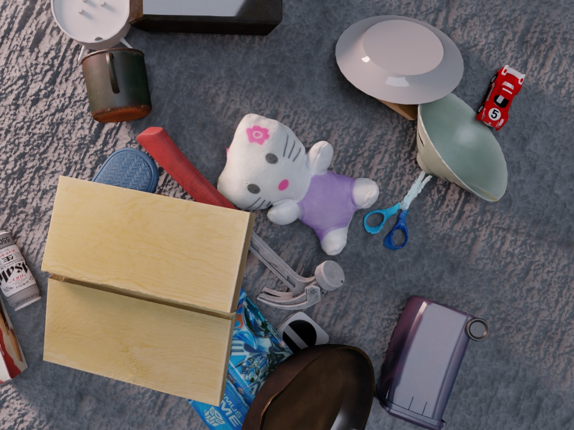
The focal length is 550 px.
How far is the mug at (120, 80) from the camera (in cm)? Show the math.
Endpoints: (111, 48), (123, 121)
Actual span ~ 9.9 cm
Span in the image = sqrt((123 - 111)**2 + (121 - 48)**2) = 74 px
Depth = focal length * actual span / span in the image = 550 * 9.9 / 74 = 73.6 cm
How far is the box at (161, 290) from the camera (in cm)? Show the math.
Endpoints: (41, 269), (237, 307)
Actual span ~ 25.1 cm
Span in the image = sqrt((237 - 41)**2 + (307 - 269)**2) = 200 px
Depth = focal length * actual span / span in the image = 550 * 25.1 / 200 = 69.0 cm
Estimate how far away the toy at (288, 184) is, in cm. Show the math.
Endpoints: (236, 128), (375, 202)
Actual span ~ 21.3 cm
Span in the image = sqrt((375 - 236)**2 + (202 - 128)**2) = 157 px
Depth = focal length * actual span / span in the image = 550 * 21.3 / 157 = 74.6 cm
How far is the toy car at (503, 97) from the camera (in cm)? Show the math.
Endpoints: (514, 69), (488, 126)
Actual span ~ 8.8 cm
Span in the image = sqrt((514 - 488)**2 + (126 - 69)**2) = 63 px
Depth = focal length * actual span / span in the image = 550 * 8.8 / 63 = 76.8 cm
